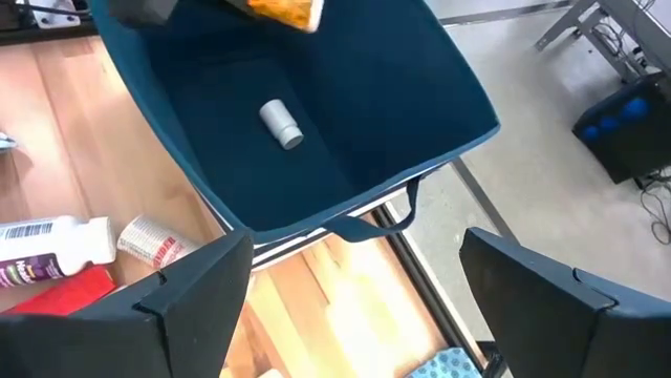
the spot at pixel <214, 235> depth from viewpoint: 46.4 centimeters
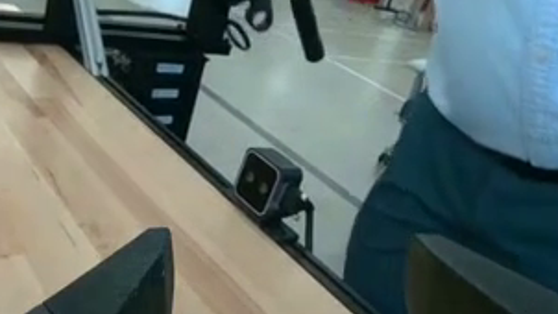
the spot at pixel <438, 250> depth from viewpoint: 9.6 centimeters
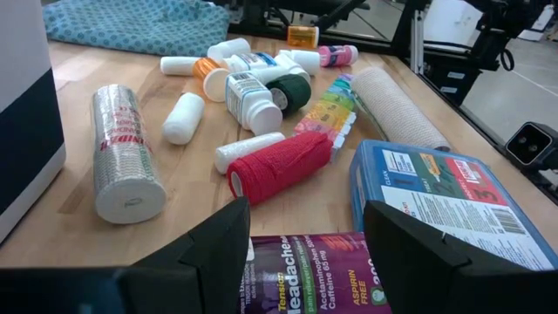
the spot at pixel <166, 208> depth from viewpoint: 23.0 centimeters
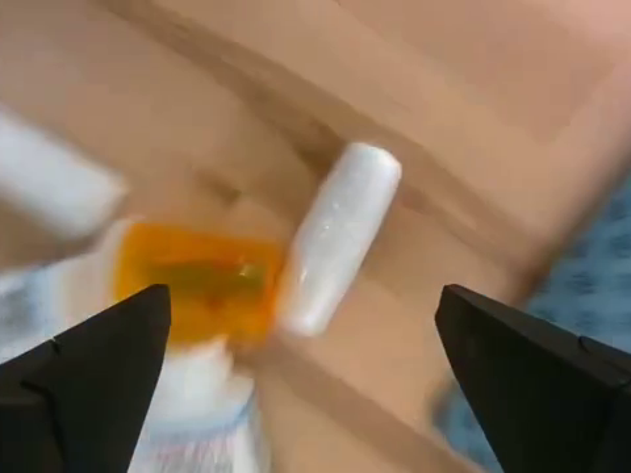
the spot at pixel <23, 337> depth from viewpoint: 14.5 centimeters
